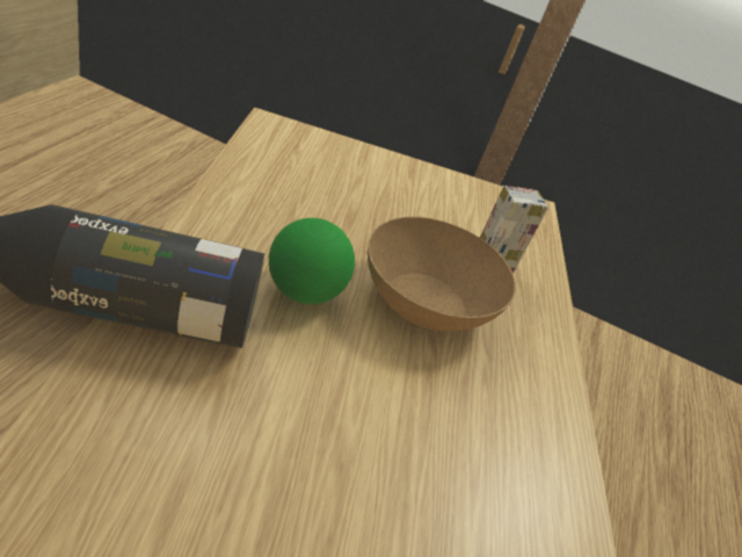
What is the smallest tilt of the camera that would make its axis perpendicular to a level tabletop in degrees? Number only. 52
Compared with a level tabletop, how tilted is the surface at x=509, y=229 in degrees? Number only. 90
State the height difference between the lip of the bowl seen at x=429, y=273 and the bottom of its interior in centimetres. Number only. 4
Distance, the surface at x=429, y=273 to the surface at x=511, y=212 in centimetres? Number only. 9
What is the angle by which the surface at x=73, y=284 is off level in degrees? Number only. 73
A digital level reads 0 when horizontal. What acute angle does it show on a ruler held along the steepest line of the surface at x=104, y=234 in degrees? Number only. 10
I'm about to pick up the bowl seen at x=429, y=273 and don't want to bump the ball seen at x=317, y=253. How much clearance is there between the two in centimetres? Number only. 1
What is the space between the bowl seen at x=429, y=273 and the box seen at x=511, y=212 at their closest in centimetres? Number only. 1
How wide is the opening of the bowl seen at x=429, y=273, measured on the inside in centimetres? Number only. 12
